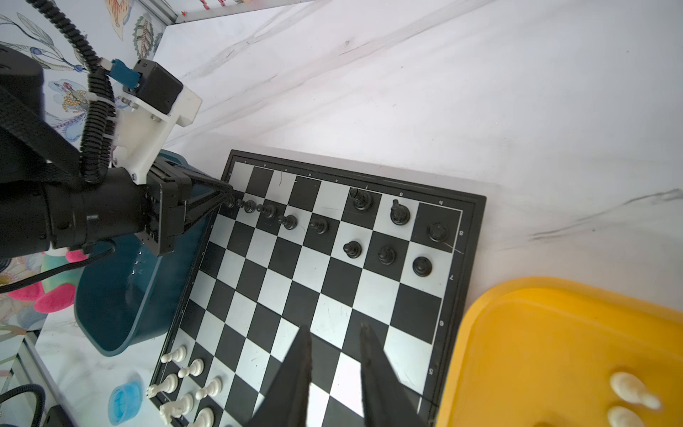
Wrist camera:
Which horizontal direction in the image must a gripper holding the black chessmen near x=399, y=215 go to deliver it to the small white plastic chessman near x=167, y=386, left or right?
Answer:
left
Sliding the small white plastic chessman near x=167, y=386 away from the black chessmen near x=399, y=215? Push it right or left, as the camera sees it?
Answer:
left
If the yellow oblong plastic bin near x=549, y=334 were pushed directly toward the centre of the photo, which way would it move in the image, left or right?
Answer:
left
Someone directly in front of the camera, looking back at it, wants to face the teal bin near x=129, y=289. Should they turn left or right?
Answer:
right
